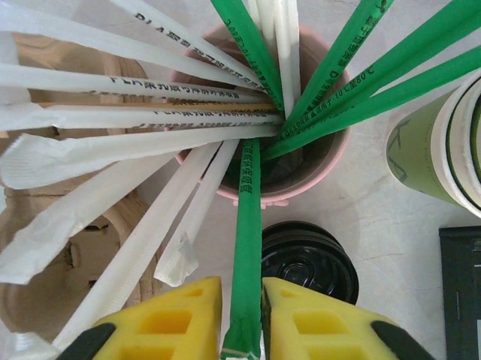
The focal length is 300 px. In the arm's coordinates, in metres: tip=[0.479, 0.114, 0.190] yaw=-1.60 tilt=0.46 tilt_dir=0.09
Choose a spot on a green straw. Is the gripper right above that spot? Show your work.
Green straw: pixel (241, 344)
Where the gripper would land: (241, 292)
Offset right in the picture ~ 0.001 m
Offset up in the picture ~ -0.003 m
Picture right, in the arm's axes = (cos(yaw), sin(yaw)) = (cos(-1.60), sin(-1.60)) = (-0.029, -1.000)
Picture up, in the arm's axes = (-sin(yaw), cos(yaw)) = (1.000, -0.029)
Move = offset right * picture right + offset up * picture up = 0.001 * (-0.029, -1.000) + (-0.003) * (1.000, -0.029) = (-0.003, -0.001) m
New position = tip + move = (0.479, 0.114) + (-0.003, -0.001) = (0.476, 0.113) m
Length of the move = sqrt((-0.003)**2 + (-0.001)**2) = 0.003 m
Lined up (within 0.02 m)? 0.003 < 0.02, so yes
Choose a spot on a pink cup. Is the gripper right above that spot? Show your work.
Pink cup: pixel (278, 196)
Where the gripper would land: (241, 292)
Offset right in the picture ~ 0.015 m
Offset up in the picture ~ 0.026 m
Picture right, in the arm's axes = (cos(yaw), sin(yaw)) = (cos(-1.60), sin(-1.60)) = (-0.029, -1.000)
Picture up, in the arm's axes = (-sin(yaw), cos(yaw)) = (1.000, -0.029)
Move = offset right * picture right + offset up * picture up = 0.015 * (-0.029, -1.000) + 0.026 * (1.000, -0.029) = (0.026, -0.016) m
New position = tip + move = (0.479, 0.114) + (0.026, -0.016) = (0.505, 0.098) m
Length of the move = sqrt(0.026**2 + (-0.016)**2) = 0.031 m
Lined up (within 0.02 m)? 0.031 >= 0.02, so no
